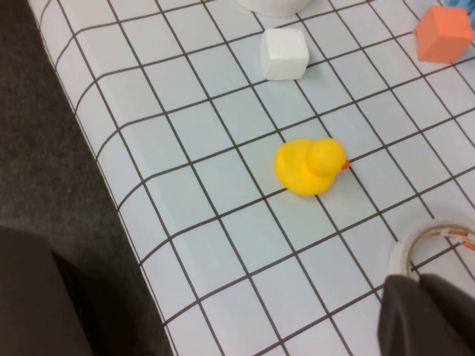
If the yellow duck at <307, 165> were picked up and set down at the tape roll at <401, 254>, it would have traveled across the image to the right.
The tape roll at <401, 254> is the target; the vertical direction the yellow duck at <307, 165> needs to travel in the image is down.
